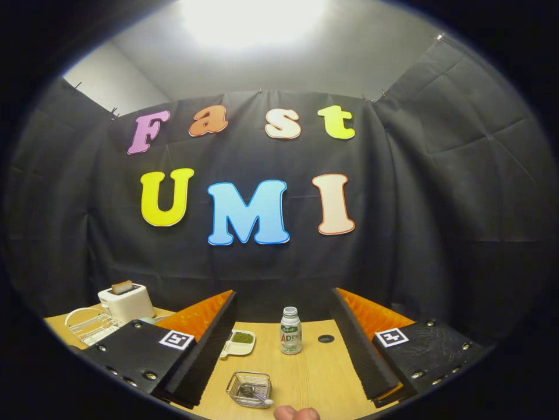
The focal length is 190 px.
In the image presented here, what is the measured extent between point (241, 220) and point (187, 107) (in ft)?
2.688

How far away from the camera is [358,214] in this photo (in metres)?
0.787

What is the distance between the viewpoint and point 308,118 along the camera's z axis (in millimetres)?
875

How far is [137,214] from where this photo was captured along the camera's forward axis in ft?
2.443

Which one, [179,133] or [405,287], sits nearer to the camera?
[405,287]

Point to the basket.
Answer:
[250,389]

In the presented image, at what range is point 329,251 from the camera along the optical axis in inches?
30.10

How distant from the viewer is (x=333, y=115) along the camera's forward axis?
0.882 metres

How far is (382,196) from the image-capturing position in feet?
2.546

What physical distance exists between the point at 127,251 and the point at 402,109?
1.613m

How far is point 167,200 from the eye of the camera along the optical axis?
77.0 cm

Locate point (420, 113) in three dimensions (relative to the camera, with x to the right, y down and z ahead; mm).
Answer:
(641, -527, 586)

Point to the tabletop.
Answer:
[310,379]

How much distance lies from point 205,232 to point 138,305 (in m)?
0.462

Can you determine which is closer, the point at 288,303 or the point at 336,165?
the point at 288,303

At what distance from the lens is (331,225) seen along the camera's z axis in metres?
0.782

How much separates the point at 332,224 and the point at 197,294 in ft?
2.276

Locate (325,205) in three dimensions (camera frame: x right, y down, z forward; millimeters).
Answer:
(196, -22, 795)

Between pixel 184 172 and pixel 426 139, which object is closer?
pixel 426 139
